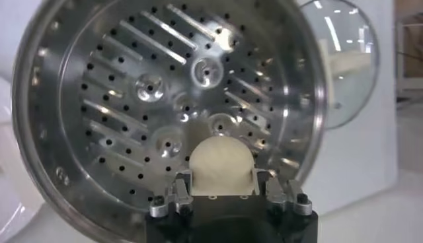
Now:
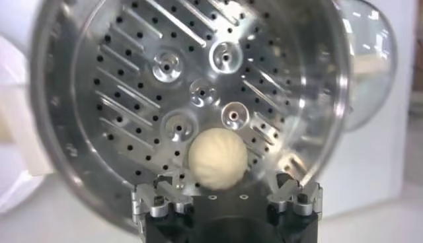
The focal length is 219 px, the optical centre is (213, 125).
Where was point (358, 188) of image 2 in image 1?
[354, 180]
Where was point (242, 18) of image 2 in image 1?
[219, 33]
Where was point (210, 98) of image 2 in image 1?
[195, 112]
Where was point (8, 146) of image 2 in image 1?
[5, 174]
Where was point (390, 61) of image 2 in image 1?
[374, 52]
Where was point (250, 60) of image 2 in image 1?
[231, 72]
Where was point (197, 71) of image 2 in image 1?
[180, 88]
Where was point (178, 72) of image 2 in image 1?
[162, 92]
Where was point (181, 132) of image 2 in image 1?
[170, 148]
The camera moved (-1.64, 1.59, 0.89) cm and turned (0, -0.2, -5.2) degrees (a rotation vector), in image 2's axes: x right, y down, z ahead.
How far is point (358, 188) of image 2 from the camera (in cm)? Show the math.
Match in image 1: (354, 180)
Lens distortion: small
With the camera's turn undone = (354, 180) rotated by (0, 0.2, 5.2) degrees = (349, 193)
Parallax in x = 349 - 358 = -9 px, too small to triangulate
Estimated depth ≈ 55.6 cm
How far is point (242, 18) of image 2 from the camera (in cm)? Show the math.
Match in image 1: (219, 33)
Lens distortion: small
With the camera's turn undone = (219, 33) rotated by (0, 0.2, 5.2) degrees = (228, 34)
Parallax in y = 34 - 18 = 16 px
Pixels from centre = 34 - 125 = -91 px
Depth = (focal length * move down - pixels from centre * move ahead) / parallax = (219 * 1.59 - (-91) * 0.89) / 16 = (348.21 - (-80.99)) / 16 = 429.2 / 16 = 26.8 cm
